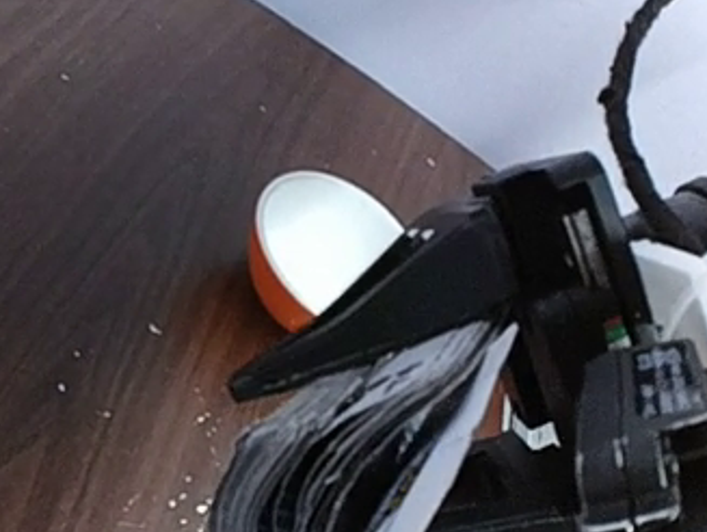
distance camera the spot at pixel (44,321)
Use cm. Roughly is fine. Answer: ~34 centimetres.
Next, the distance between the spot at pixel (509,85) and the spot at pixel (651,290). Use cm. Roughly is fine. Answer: ~60 centimetres.
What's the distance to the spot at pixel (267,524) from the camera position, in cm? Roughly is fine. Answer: ~13 centimetres.
